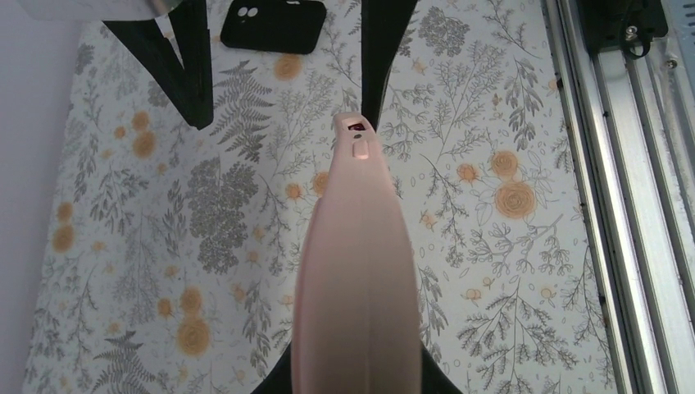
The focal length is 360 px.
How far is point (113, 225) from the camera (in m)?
0.494
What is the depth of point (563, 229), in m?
0.351
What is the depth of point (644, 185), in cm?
33.9
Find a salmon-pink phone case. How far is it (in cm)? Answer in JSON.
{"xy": [356, 332], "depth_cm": 5.9}
